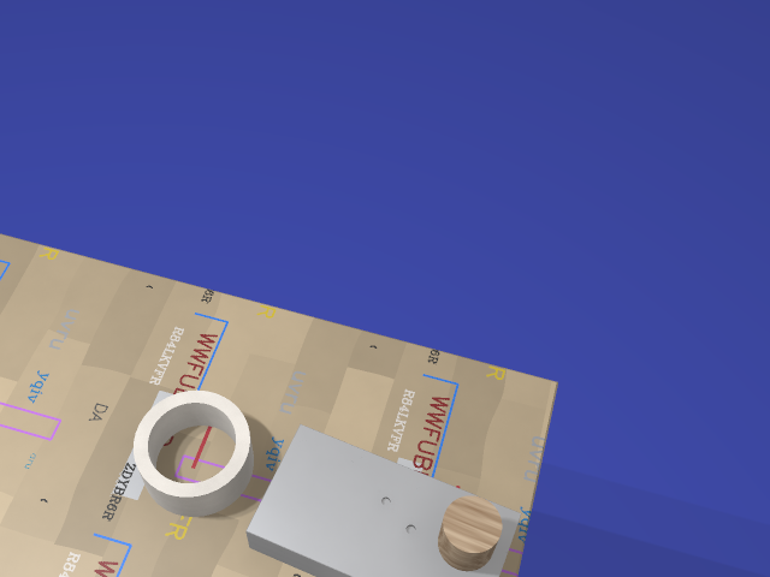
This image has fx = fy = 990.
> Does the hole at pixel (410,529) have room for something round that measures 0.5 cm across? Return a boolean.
True
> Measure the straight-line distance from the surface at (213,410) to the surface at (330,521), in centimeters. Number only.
14.9
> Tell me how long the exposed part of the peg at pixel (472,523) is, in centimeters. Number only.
4.7
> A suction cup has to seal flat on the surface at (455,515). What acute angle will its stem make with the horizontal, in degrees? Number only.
90
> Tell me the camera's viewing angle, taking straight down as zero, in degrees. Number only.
33
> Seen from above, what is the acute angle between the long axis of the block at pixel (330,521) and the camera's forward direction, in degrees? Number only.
71
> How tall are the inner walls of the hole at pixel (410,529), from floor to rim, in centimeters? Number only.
0.4
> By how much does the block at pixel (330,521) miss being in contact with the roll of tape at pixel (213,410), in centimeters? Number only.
2.8
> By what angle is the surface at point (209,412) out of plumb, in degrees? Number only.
0
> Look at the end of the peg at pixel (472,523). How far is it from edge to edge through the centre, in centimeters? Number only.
4.7
